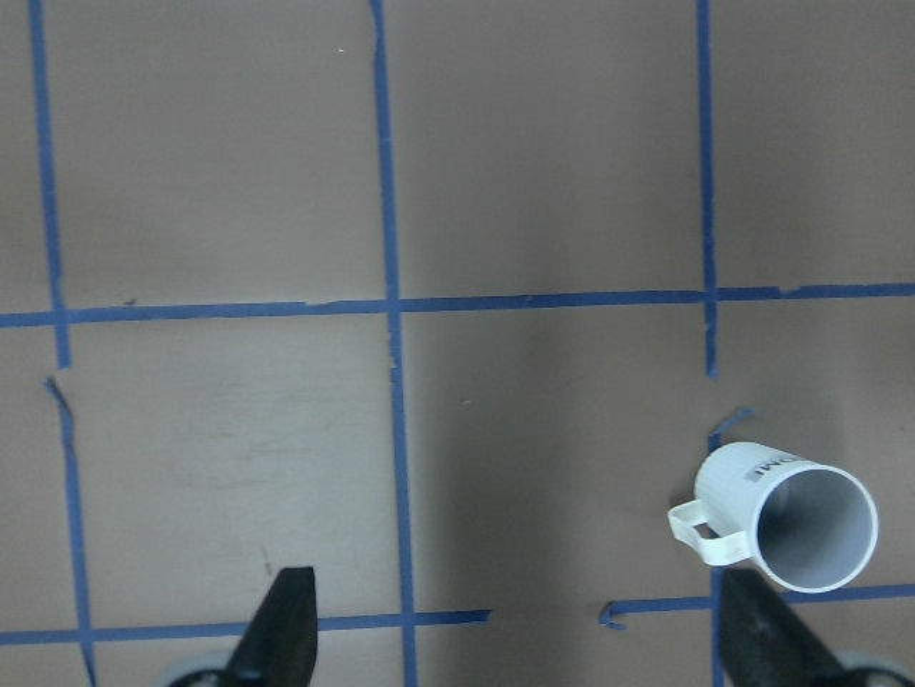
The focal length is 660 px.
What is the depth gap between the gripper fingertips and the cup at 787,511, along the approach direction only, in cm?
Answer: 34.7 centimeters
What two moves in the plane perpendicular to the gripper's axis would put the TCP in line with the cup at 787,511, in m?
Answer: right 0.238 meters / down 0.111 meters
